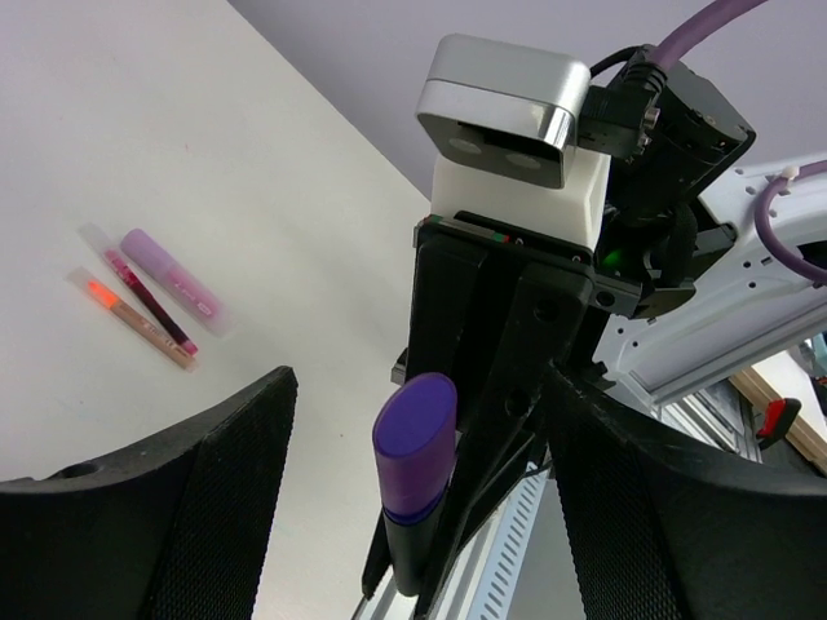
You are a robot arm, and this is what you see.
Q1. Tell me whether the pen at 96,238 is left or right of the end effector. Use a full sentence.
A1. Horizontally, the pen at 96,238 is offset from the gripper to the left.

Q2. How far must the end effector move forward until its tips are level with the pen at 96,238, in centimeters? Roughly is fine. Use a full sentence.
A2. Ignoring sideways offset, the pen at 96,238 is ahead of the fingertips along the gripper's axis by 24 centimeters.

Q3. How much space is there between your fingertips and the light purple cap at 415,429, in centimeters? Roughly is fine. Use a full sentence.
A3. Distance from the claw tips to the light purple cap at 415,429 is estimated at 4 centimeters.

